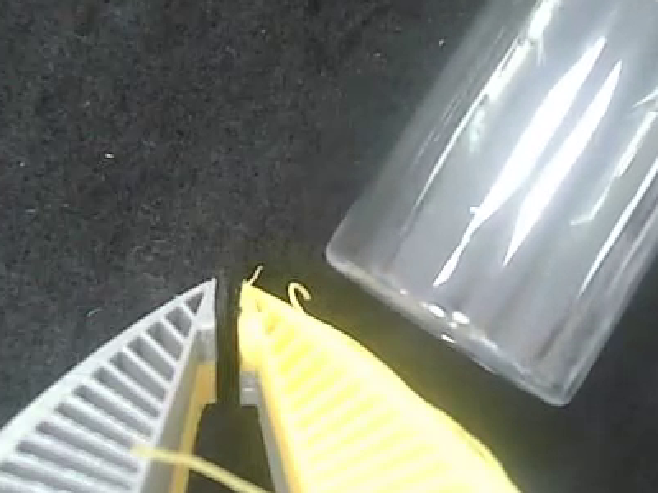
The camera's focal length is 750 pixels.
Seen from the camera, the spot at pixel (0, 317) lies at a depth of 0.130 m.
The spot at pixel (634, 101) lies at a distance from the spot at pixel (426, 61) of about 0.037 m.
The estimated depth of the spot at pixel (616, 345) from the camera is 0.142 m.
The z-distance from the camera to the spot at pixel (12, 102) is 0.129 m.
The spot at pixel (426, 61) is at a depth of 0.136 m.
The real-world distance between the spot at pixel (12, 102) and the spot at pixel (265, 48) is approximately 0.046 m.
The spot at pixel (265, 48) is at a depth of 0.133 m.
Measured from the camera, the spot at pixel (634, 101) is 0.134 m away.
